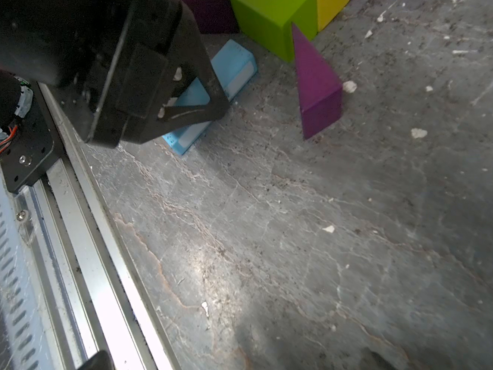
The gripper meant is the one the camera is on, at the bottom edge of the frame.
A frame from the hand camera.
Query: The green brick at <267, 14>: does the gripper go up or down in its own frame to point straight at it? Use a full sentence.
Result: In the gripper's frame, pointing straight at the green brick at <267, 14> requires the gripper to move up.
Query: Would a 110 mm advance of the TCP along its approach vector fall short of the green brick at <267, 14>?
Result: yes
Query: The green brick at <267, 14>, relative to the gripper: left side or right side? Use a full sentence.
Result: The lateral correction needed for the green brick at <267, 14> is to the right.
